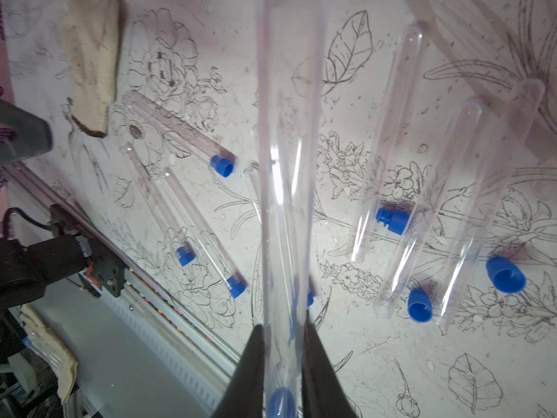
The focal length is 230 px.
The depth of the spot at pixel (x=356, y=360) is 223 mm.
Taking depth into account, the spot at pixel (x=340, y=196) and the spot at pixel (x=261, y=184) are 73 mm apart.
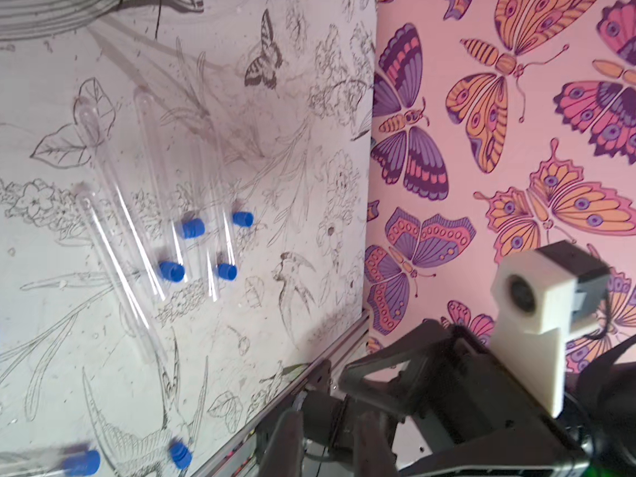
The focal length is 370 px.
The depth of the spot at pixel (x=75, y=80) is 249 mm.
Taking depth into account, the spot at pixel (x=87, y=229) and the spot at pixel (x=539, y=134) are 679 mm apart.
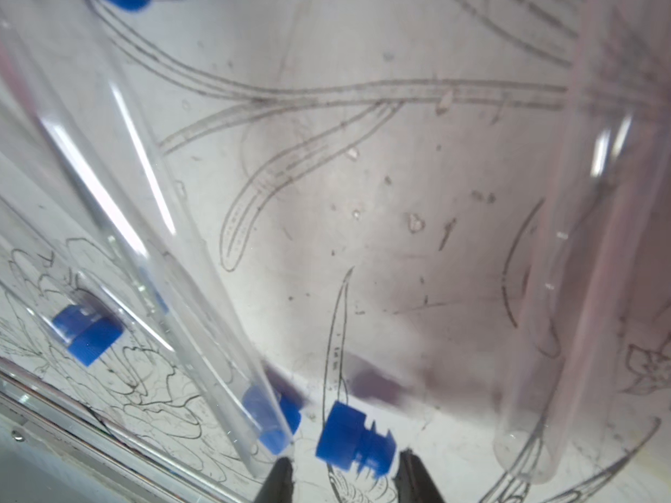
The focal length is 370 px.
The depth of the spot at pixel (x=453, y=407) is 102 mm.
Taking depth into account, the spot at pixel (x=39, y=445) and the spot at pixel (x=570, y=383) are 322 mm apart.
